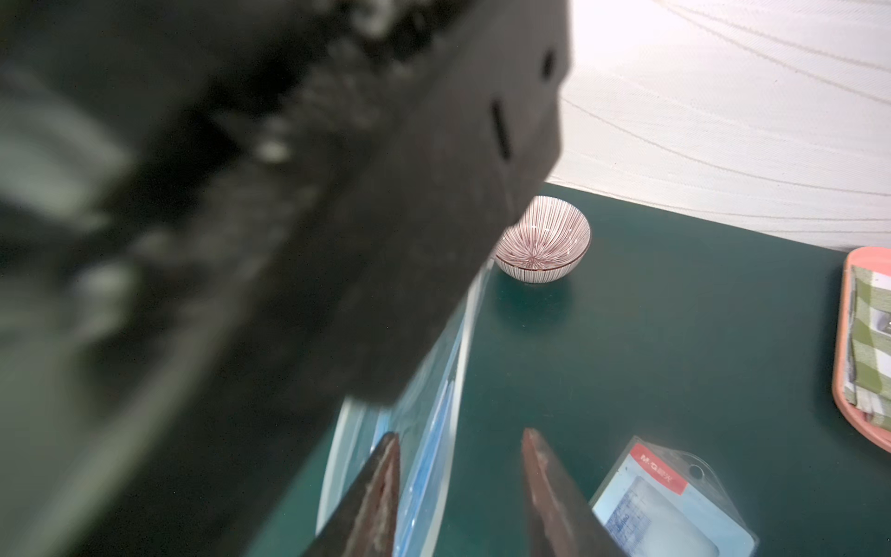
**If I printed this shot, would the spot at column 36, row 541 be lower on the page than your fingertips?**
yes

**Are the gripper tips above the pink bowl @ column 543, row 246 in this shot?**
no

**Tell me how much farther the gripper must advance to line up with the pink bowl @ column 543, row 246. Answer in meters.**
0.300

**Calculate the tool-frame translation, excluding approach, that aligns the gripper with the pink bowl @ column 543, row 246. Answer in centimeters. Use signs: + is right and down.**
(10.4, 6.1)

